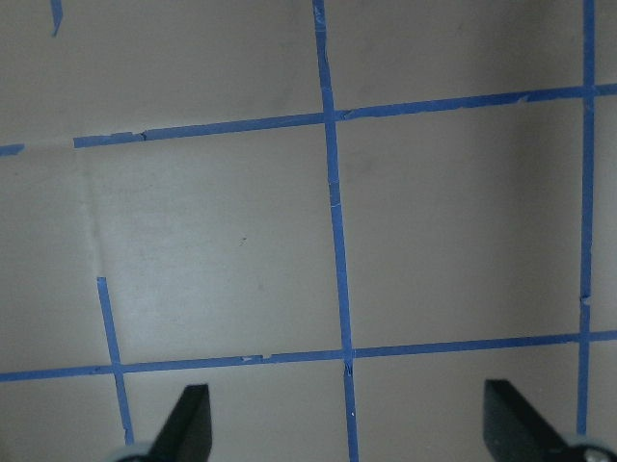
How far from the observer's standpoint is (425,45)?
407 millimetres

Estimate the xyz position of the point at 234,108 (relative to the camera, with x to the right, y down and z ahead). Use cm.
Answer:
(-7.2, -11.7, 42.5)

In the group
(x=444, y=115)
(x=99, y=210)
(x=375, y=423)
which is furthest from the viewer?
(x=375, y=423)

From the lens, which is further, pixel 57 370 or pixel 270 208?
pixel 57 370

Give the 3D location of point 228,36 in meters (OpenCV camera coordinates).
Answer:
(-0.075, -0.180, 0.413)

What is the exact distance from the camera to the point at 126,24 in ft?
1.362

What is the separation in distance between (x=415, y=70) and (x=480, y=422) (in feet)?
1.201

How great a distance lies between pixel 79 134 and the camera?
0.436m

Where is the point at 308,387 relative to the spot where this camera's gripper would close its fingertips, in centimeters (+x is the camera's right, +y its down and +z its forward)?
(-1.3, 10.9, 31.6)

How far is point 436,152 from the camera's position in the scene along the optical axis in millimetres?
424

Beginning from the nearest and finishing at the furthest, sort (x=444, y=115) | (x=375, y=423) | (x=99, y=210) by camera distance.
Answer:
(x=444, y=115)
(x=99, y=210)
(x=375, y=423)

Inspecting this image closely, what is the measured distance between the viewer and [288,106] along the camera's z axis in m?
0.422

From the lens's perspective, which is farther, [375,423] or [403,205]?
[375,423]

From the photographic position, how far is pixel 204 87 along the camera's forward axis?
0.423 metres

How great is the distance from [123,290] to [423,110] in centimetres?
34.9

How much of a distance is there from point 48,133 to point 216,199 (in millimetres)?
176

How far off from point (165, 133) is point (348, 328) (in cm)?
26.7

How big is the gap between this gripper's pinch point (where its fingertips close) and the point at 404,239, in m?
0.297

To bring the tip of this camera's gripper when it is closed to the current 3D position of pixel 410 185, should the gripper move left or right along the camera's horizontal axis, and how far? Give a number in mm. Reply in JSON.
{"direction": "right", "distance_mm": 84}

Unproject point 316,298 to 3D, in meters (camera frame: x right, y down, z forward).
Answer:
(0.006, 0.069, 0.458)

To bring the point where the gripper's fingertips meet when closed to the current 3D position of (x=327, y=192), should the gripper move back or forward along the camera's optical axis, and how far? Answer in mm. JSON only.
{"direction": "forward", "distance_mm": 276}

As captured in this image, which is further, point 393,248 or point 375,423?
point 375,423

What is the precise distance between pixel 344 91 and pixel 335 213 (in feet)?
0.376

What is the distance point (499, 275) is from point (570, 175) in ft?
0.377

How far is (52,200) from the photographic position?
450 millimetres

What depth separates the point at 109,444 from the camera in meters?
0.501

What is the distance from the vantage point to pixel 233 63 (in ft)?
1.369
